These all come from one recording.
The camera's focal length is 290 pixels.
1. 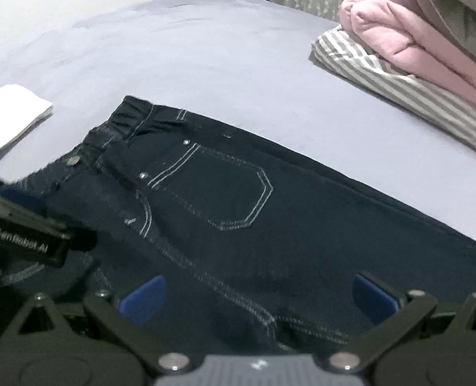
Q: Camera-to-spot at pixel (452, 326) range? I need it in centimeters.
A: 5.6 cm
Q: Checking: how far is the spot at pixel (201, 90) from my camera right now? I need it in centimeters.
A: 42.0 cm
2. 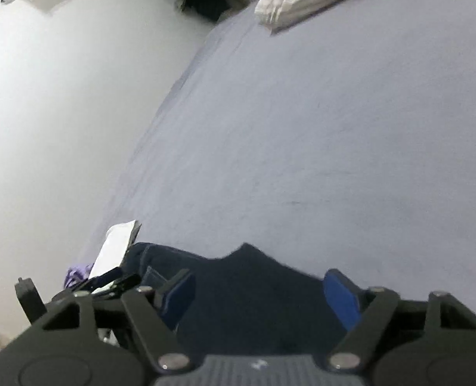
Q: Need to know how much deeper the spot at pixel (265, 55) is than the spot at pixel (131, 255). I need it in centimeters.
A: 14.7 cm
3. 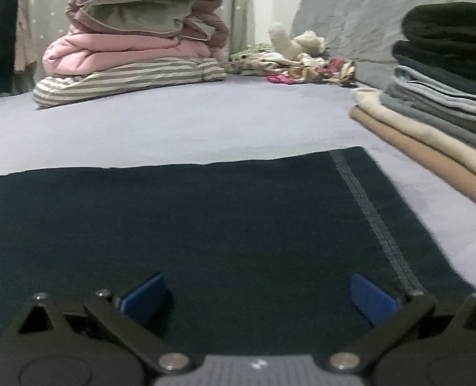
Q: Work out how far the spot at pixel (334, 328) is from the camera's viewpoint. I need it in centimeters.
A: 11.8 cm
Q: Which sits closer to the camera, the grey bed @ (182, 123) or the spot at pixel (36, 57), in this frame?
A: the grey bed @ (182, 123)
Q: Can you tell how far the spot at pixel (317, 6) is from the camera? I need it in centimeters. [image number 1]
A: 187.9 cm
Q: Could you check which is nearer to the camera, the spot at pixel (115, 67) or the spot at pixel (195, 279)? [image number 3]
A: the spot at pixel (195, 279)
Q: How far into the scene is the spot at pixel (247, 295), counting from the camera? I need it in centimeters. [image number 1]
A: 19.5 cm
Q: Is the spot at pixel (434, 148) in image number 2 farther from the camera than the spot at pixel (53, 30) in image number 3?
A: no
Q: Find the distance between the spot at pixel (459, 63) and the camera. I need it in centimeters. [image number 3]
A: 25.3 cm
